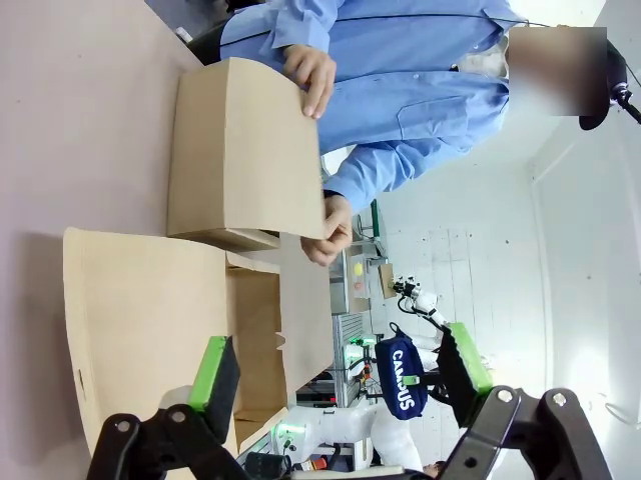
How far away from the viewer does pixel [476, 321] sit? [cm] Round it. 325cm from the camera.
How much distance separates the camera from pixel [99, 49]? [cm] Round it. Approximately 30cm.
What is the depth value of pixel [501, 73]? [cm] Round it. About 60cm from the camera.
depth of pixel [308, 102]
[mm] Maybe 533mm.
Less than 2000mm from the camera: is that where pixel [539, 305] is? no
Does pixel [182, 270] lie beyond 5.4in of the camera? yes
